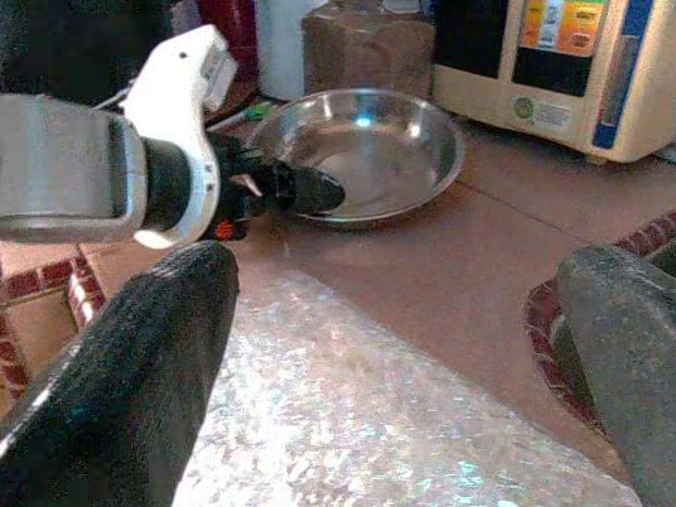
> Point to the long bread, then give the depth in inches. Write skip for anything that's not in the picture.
skip
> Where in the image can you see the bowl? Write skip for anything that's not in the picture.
(363, 155)
